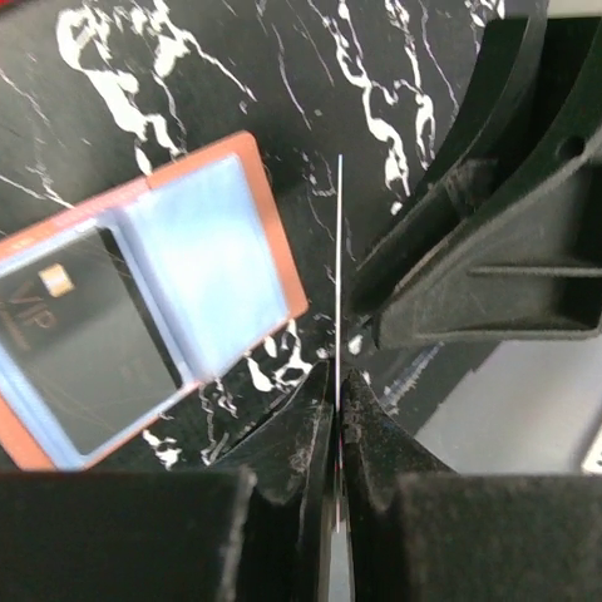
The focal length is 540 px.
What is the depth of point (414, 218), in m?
0.19
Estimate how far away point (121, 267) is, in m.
0.23
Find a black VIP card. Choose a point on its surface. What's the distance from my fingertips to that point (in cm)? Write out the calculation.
Where the fingertips would meet: at (336, 371), depth ~ 14.9 cm
Black VIP card: at (64, 314), depth ~ 21.4 cm
Forward = object depth - fingertip depth = 21.4 - 14.9 = 6.5 cm
Right of the fingertips ~ -10.9 cm
Down from the fingertips ~ -1.5 cm
Distance = sqrt(forward**2 + right**2 + down**2) = sqrt(6.5**2 + (-10.9)**2 + (-1.5)**2) = 12.8 cm
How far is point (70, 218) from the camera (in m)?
0.21
